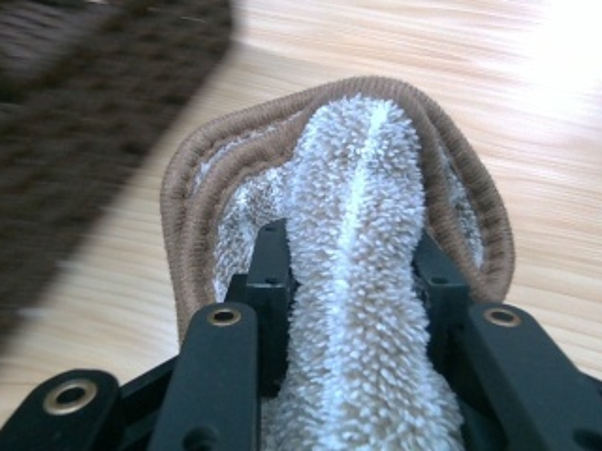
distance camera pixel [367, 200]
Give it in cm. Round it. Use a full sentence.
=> Along the camera's viewing axis, pixel [367, 200] is 9 centimeters out.
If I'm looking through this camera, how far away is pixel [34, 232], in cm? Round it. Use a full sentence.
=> Pixel [34, 232] lies at roughly 17 centimeters from the camera.
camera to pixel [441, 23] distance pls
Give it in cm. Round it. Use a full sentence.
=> From the viewpoint of this photo, pixel [441, 23] is 30 centimeters away.
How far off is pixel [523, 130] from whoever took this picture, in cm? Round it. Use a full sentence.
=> Pixel [523, 130] has a depth from the camera of 23 centimeters.
